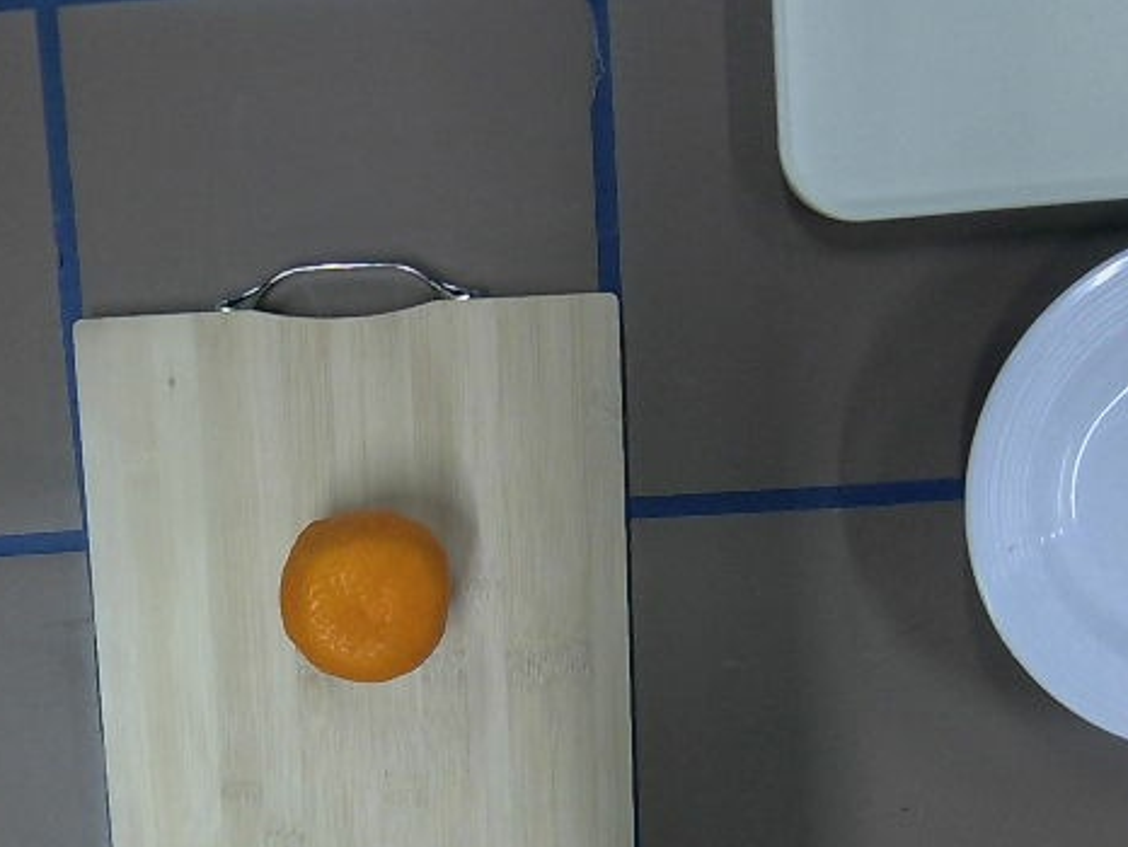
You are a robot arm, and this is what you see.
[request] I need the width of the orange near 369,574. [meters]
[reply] I'd estimate 0.067 m.
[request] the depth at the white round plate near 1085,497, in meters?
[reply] 0.487 m, roughly.
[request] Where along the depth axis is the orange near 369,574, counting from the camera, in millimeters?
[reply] The camera is 438 mm from the orange near 369,574.
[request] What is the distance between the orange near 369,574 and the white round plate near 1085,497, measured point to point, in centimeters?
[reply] ~31.5 cm
